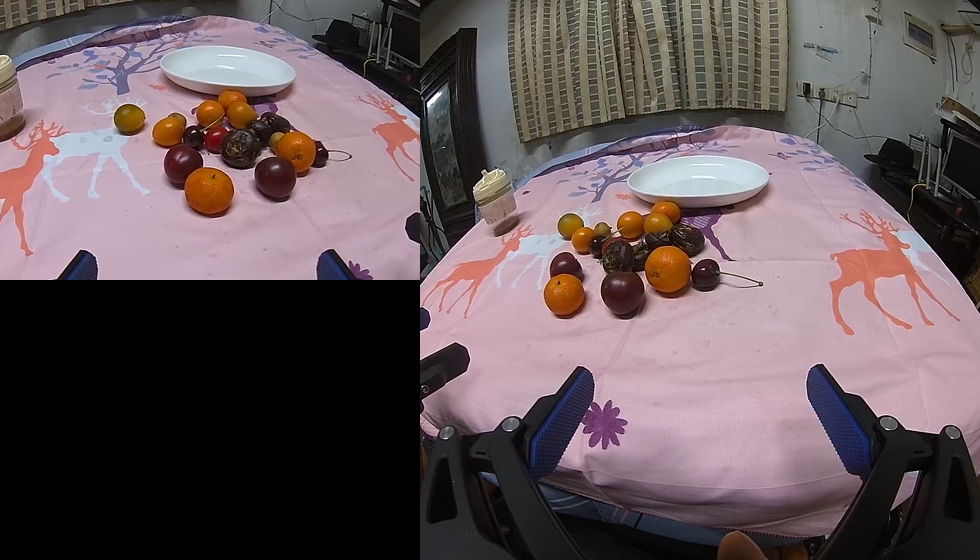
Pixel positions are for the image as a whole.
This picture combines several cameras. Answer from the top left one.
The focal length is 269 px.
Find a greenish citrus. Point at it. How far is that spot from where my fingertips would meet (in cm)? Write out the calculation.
Where the fingertips would meet: at (206, 248), depth: about 13.1 cm
Greenish citrus: at (128, 119), depth: about 32.8 cm
Forward = object depth - fingertip depth = 32.8 - 13.1 = 19.7 cm
Right of the fingertips: about -9.9 cm
Down from the fingertips: about -11.1 cm
Straight-line distance = sqrt(forward^2 + right^2 + down^2) = sqrt(19.7^2 + (-9.9)^2 + (-11.1)^2) = 24.7 cm
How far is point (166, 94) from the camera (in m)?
0.42
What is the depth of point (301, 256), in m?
0.20
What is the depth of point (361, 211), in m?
0.24
